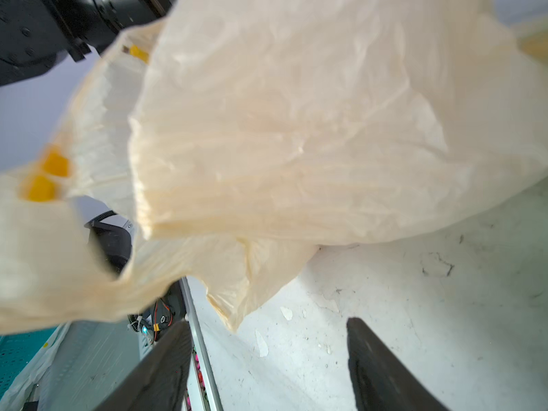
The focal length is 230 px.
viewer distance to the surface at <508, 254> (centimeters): 18.6
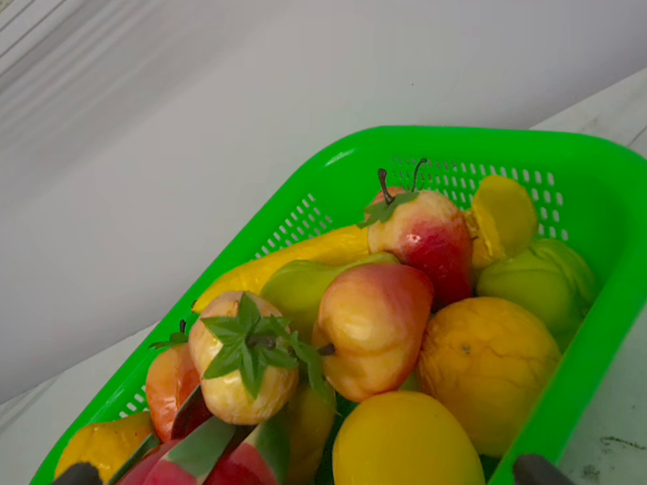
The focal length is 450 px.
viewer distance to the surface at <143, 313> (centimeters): 56.6
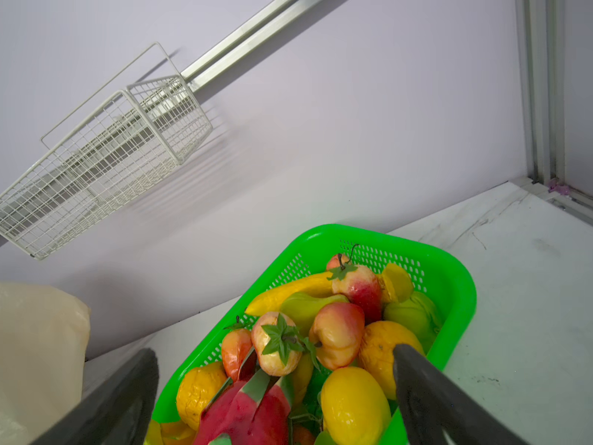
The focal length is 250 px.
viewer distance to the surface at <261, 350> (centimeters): 25.4
